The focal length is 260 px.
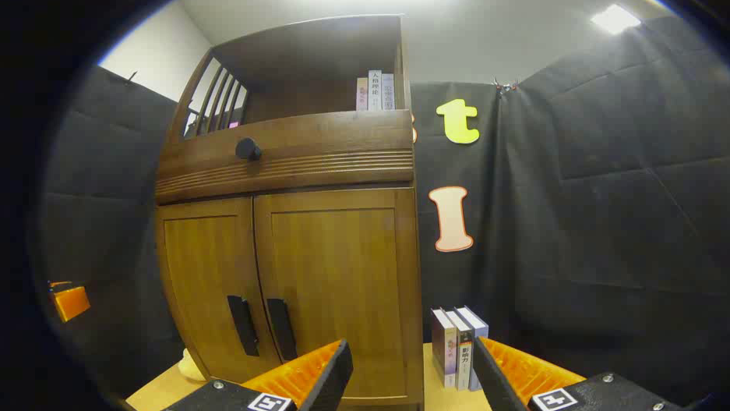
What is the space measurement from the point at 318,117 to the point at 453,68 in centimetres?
110.9

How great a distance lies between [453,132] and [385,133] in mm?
789

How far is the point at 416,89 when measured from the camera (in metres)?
1.117

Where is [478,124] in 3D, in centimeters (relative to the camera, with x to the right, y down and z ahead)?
(51.4, -45.1, 102.9)

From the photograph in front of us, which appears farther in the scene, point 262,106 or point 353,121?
point 262,106

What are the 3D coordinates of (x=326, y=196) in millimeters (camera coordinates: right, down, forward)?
(-63, -16, 402)

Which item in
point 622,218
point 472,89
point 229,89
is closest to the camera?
point 622,218

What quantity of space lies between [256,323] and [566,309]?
835 millimetres

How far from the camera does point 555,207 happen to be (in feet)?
2.063

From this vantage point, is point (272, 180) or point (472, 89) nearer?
point (272, 180)

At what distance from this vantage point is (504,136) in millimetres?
945

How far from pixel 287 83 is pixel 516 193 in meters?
0.983

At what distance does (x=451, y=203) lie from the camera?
1.035 metres

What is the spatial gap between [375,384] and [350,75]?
1003mm

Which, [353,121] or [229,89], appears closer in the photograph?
[353,121]

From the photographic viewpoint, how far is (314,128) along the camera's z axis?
0.413 m

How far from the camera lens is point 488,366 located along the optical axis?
3.68 inches

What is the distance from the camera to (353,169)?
39.8cm

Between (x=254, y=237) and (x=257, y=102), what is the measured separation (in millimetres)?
664

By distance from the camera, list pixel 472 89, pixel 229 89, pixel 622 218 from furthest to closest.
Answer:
pixel 472 89
pixel 229 89
pixel 622 218

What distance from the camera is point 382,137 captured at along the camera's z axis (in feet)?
1.309

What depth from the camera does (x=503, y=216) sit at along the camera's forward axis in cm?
93.7

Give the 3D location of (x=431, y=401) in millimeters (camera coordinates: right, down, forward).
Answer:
(147, 590, 448)
